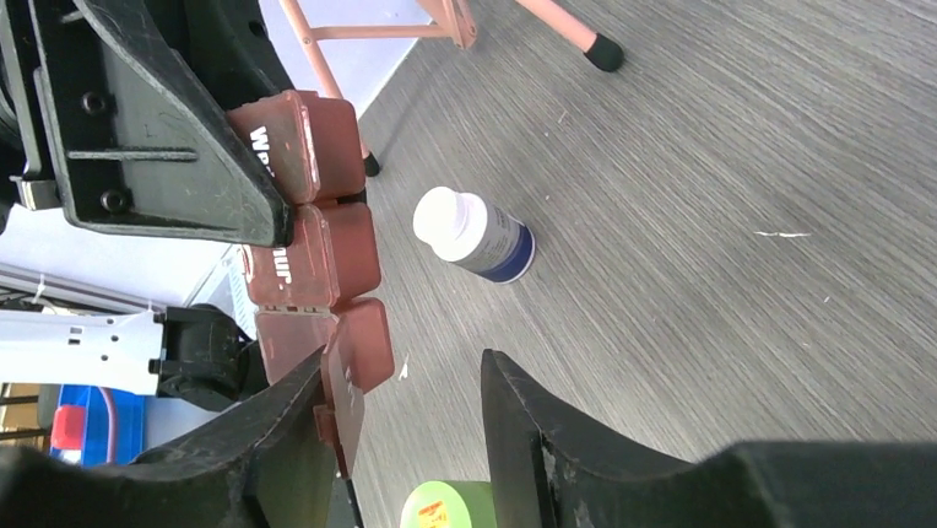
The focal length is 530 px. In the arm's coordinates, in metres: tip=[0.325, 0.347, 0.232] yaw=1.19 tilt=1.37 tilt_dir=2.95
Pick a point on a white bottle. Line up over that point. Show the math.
White bottle: at (472, 233)
Spot straight below the gripper: (676, 443)
Offset right in the picture ≈ -0.085 m
Offset up in the picture ≈ 0.137 m
Picture right, in the arm's axes = (cos(yaw), sin(yaw)) = (cos(1.19), sin(1.19)) = (0.372, 0.928)
Picture up, in the arm's axes = (-sin(yaw), cos(yaw)) = (-0.928, 0.372)
Move = offset right × picture right + offset up × picture up = -0.085 × (0.372, 0.928) + 0.137 × (-0.928, 0.372) = (-0.159, -0.028) m
Target = tip + move = (0.325, 0.347) + (-0.159, -0.028) = (0.166, 0.319) m
Length of the move = √((-0.159)² + (-0.028)²) = 0.161 m
Lined up before moving (within 0.02 m)? 0.161 ≥ 0.02, so no
